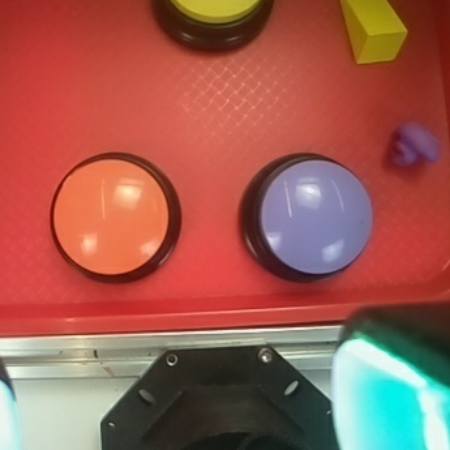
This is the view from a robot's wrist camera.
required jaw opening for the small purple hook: 0.030m
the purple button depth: 0.274m
